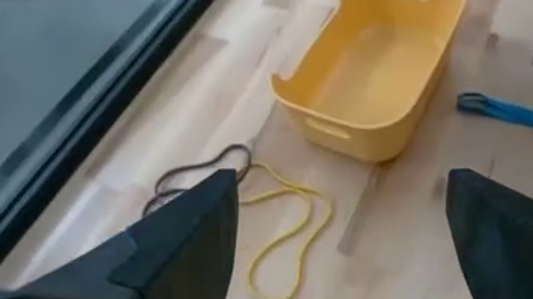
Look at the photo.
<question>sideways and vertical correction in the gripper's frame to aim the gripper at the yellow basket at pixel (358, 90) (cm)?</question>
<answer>Right by 3.5 centimeters, down by 6.9 centimeters</answer>
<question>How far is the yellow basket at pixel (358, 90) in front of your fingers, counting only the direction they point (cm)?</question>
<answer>27.5 centimeters</answer>
